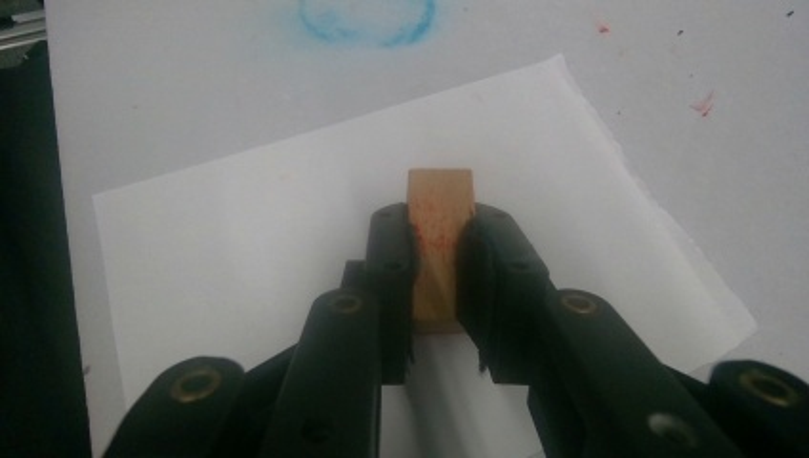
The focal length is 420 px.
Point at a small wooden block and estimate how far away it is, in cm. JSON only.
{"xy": [439, 229], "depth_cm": 9.3}
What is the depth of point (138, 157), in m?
0.12
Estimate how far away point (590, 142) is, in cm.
12.9
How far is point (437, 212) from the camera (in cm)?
9.5
